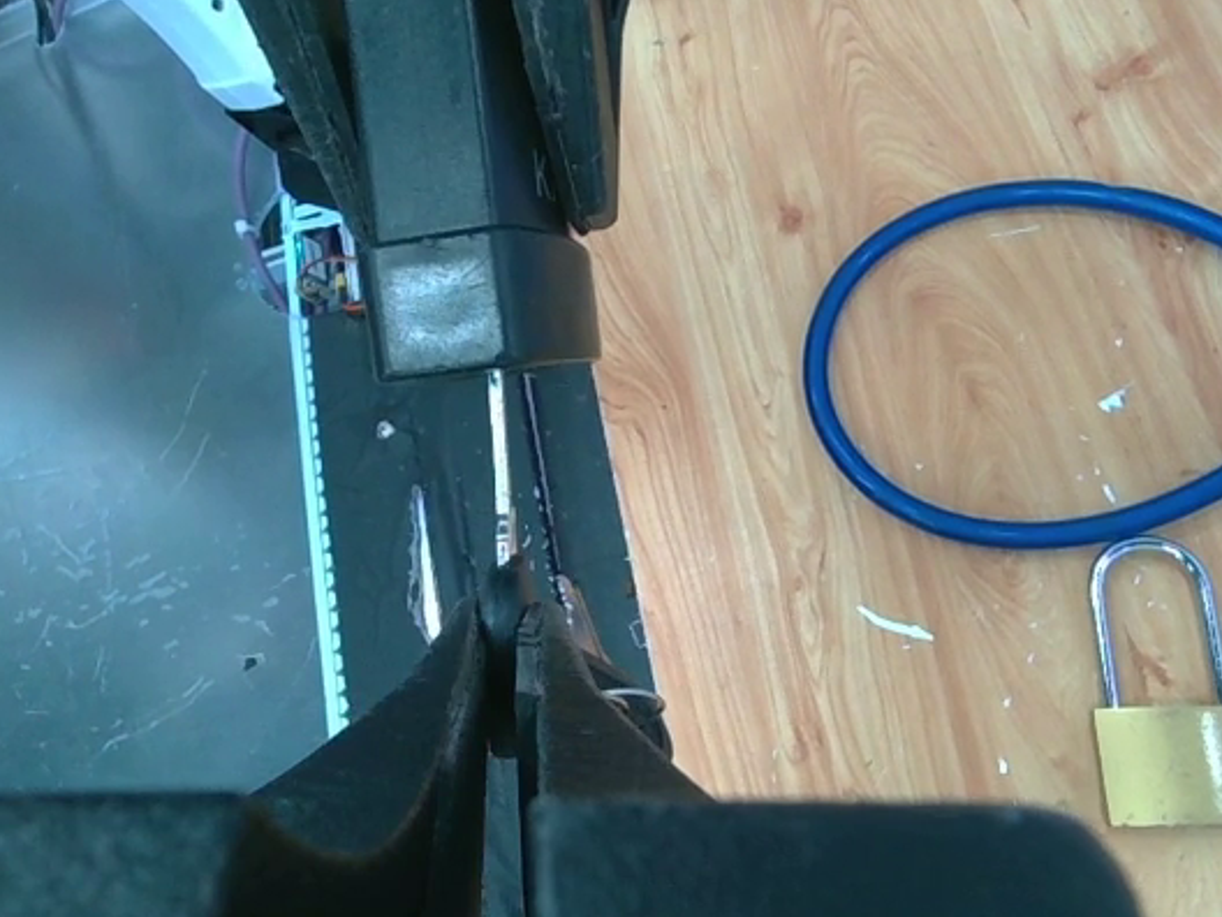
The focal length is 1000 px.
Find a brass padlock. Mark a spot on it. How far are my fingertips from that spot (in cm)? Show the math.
Where the fingertips would meet: pixel (515, 625), depth ≈ 14.9 cm
Brass padlock: pixel (1181, 753), depth ≈ 38.0 cm
Ahead = object depth − fingertip depth = 38.0 − 14.9 = 23.1 cm
Right of the fingertips ≈ 24.7 cm
Down from the fingertips ≈ 8.0 cm
Total distance = √(ahead² + right² + down²) = √(23.1² + 24.7² + 8.0²) = 34.8 cm
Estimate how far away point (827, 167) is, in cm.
50.5
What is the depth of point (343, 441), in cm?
54.2
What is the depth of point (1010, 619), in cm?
42.5
